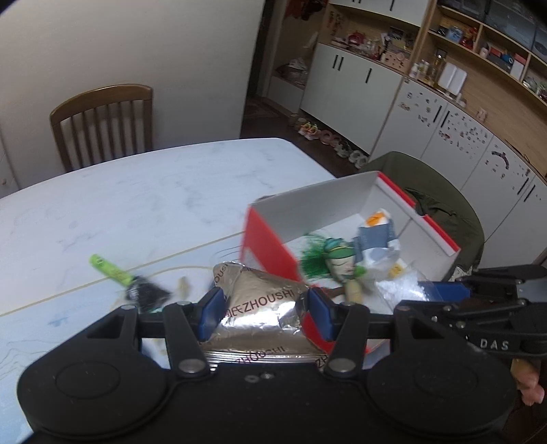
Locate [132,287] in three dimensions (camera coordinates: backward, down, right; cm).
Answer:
(-28.3, 6.8, -17.2)

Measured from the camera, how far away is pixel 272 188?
510 millimetres

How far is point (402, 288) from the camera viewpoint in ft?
0.66

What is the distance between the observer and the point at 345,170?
2.16 m

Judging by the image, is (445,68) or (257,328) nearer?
(257,328)

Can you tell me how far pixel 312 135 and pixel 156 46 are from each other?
1.83m

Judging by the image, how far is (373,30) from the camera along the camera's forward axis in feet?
5.67

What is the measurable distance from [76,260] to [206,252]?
0.695 feet

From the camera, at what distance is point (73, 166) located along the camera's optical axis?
85.2 centimetres

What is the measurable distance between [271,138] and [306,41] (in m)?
2.42

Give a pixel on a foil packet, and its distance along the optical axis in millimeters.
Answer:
(260, 297), 148 millimeters

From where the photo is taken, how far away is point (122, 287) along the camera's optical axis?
30.3 cm

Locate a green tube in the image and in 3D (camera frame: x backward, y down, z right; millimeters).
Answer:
[109,269], at (-300, 50, -220)

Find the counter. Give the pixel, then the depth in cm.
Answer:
(154, 205), 41.6 cm

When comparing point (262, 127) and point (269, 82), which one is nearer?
point (262, 127)

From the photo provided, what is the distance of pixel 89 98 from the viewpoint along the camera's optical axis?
0.71 m

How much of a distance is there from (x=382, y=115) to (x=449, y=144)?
24.52 inches

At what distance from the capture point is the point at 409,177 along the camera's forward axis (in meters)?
0.76

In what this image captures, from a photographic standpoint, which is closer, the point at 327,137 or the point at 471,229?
the point at 471,229

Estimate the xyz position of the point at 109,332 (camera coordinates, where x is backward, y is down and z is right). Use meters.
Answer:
(-0.074, 0.036, -0.057)
